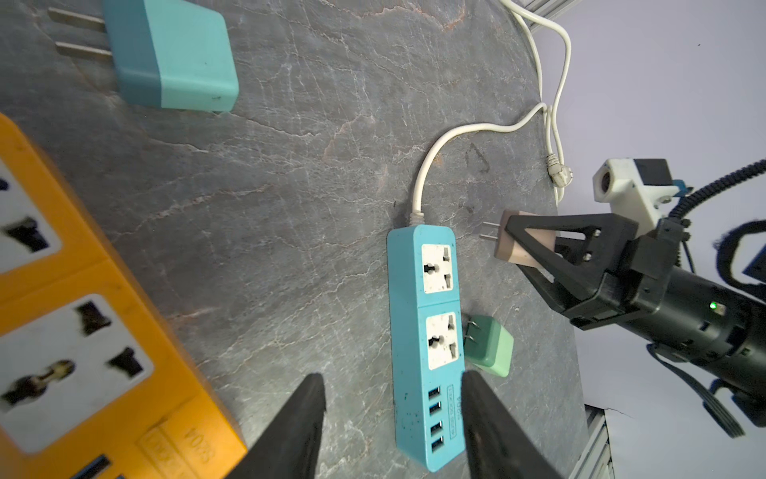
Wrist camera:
Q: With the camera turning rightward, would whatever is at the centre of the current view leave the shot earlier or later than the beige plug?
A: earlier
Q: Could a small leftward step, from the camera's view, help line the gripper up with the beige plug?
A: no
